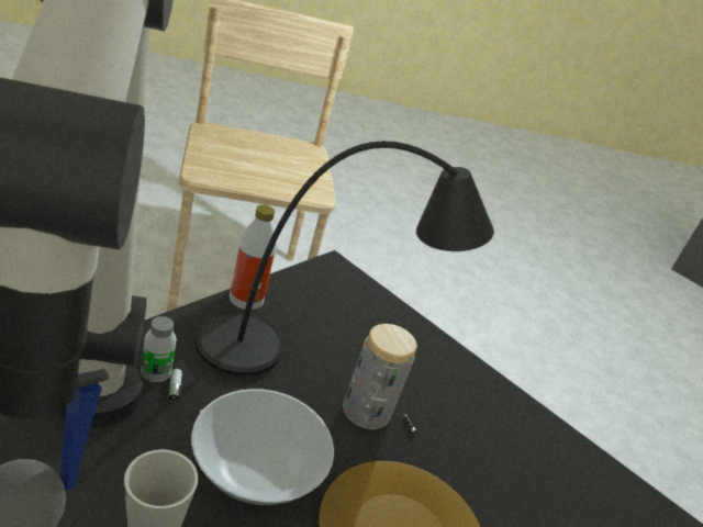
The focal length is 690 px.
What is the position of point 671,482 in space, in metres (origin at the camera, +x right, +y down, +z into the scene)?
(0.948, 0.649, 2.040)

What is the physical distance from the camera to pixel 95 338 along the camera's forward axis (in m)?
0.825

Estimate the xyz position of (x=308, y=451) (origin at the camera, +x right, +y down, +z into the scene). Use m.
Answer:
(-0.058, 0.252, 0.922)

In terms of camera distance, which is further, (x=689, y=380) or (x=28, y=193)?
(x=689, y=380)

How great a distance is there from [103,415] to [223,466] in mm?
166

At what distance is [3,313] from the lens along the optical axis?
419 mm

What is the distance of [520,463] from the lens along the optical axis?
1032 millimetres

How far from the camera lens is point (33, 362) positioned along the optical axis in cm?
43.8

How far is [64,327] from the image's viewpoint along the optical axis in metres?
0.437

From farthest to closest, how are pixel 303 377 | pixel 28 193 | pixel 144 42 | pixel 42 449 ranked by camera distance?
pixel 303 377 > pixel 42 449 > pixel 144 42 > pixel 28 193

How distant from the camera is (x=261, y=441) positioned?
3.072 ft

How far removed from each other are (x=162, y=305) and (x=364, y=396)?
1285mm

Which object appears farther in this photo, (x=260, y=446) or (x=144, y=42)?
(x=260, y=446)

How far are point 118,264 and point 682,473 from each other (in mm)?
1937

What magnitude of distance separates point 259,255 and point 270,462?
0.341 meters

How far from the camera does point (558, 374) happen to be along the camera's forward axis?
233.4 centimetres

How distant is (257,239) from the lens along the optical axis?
1096 mm
